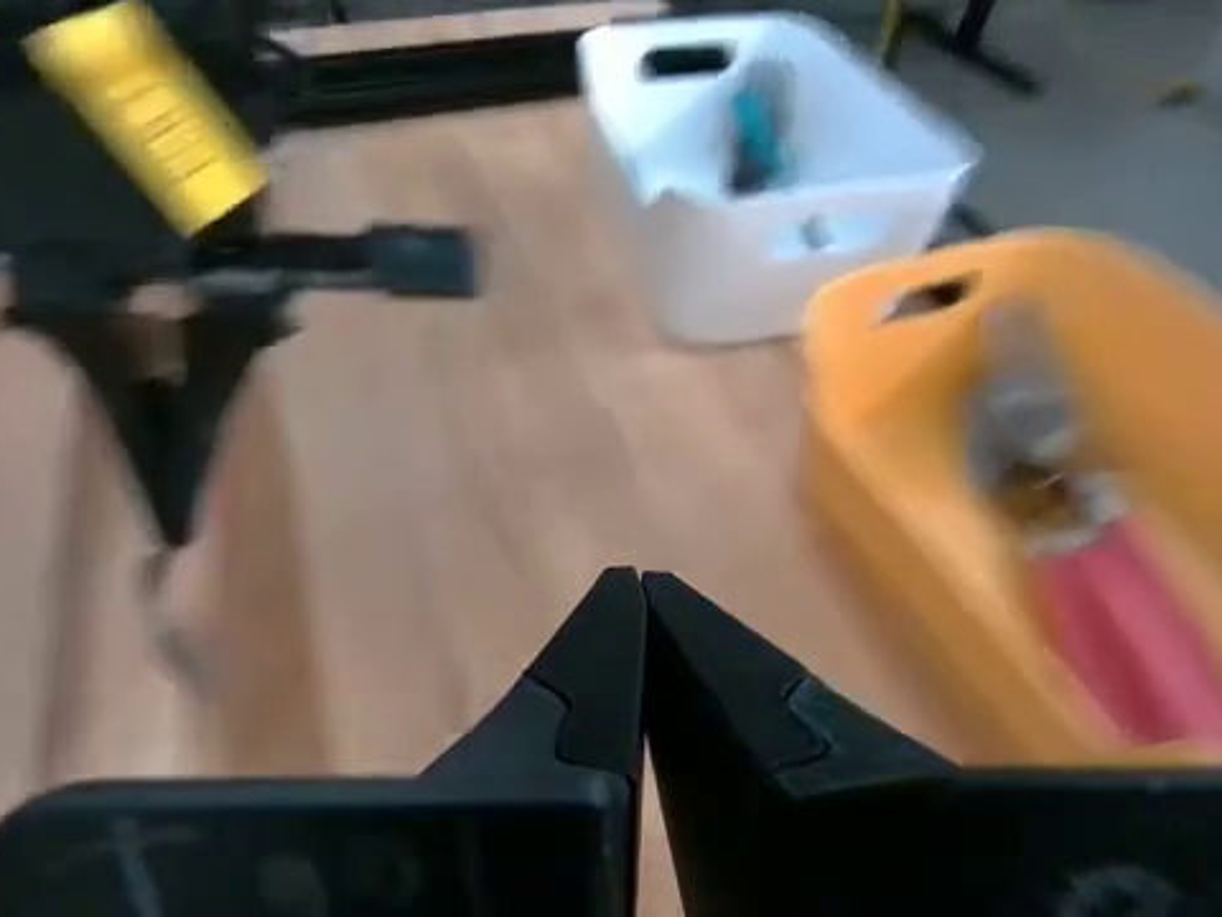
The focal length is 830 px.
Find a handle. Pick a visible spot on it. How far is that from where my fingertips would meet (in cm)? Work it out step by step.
Where the fingertips would meet: pixel (650, 599), depth: about 10.9 cm
Handle: pixel (1129, 640), depth: about 25.7 cm
Forward = object depth - fingertip depth = 25.7 - 10.9 = 14.8 cm
Right of the fingertips: about 16.4 cm
Down from the fingertips: about 3.8 cm
Straight-line distance = sqrt(forward^2 + right^2 + down^2) = sqrt(14.8^2 + 16.4^2 + 3.8^2) = 22.4 cm
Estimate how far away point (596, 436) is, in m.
0.350
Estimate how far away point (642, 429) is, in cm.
35.4
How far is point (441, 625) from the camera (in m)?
0.284
